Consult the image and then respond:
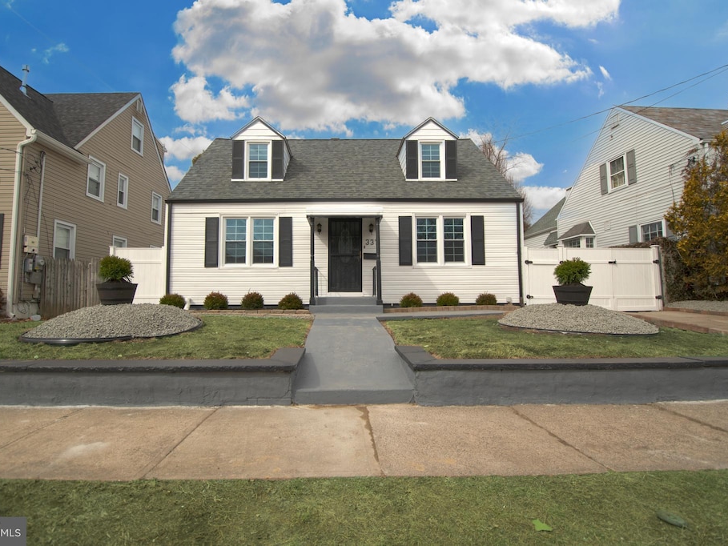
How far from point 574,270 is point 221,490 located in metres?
6.51

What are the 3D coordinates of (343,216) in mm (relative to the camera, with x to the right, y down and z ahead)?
(-571, -1572, 11040)

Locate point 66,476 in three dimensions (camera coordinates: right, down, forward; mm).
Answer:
(-1916, 1312, 2486)

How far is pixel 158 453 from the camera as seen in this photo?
9.48 ft

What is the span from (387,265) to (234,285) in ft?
14.7

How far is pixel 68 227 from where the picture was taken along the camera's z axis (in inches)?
486

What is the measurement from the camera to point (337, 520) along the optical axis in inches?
80.8

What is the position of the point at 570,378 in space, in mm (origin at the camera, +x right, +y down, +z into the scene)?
(2258, 1154, 4468)

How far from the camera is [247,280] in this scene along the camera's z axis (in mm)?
11451

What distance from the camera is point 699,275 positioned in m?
11.5

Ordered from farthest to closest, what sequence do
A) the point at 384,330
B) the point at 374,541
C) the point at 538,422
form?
the point at 384,330, the point at 538,422, the point at 374,541

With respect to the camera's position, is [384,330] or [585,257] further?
[585,257]

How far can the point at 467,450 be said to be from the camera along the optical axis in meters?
3.07

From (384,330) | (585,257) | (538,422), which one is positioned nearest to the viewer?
(538,422)

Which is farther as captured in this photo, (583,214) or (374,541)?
(583,214)

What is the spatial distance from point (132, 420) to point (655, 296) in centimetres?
1334

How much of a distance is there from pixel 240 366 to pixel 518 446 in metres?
2.75

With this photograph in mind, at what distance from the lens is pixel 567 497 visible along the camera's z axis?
92.6 inches

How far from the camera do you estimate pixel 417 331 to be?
6693 mm

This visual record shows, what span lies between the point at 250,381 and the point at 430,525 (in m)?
2.70

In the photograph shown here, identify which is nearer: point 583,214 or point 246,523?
point 246,523

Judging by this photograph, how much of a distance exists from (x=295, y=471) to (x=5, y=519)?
60.7 inches

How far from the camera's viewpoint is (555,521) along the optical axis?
6.88ft
